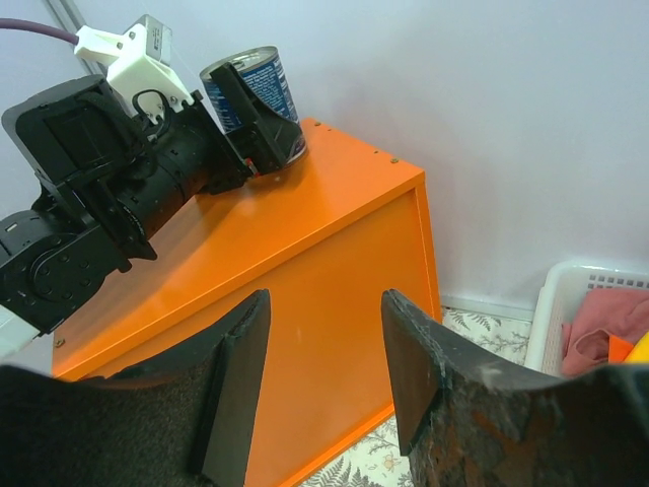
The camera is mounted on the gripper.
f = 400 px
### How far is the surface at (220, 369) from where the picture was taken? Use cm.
That's 8.1 cm.

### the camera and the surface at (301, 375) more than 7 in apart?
yes

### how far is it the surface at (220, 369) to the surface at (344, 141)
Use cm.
Around 40.4 cm, point to point.

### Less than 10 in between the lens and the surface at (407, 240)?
no

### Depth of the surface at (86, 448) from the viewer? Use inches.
Roughly 1.7 in.

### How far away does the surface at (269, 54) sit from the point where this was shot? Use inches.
Roughly 15.4 in from the viewpoint.

